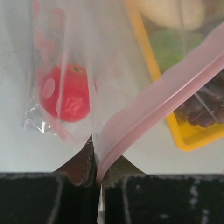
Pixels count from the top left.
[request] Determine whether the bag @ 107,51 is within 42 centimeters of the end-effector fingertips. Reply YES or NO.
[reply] YES
